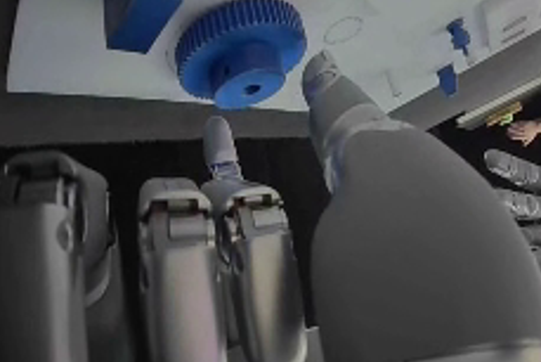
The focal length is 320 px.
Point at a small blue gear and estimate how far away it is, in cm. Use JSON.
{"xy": [235, 55], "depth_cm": 12.2}
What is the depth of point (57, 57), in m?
0.097
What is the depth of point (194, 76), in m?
0.126
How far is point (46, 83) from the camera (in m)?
0.104
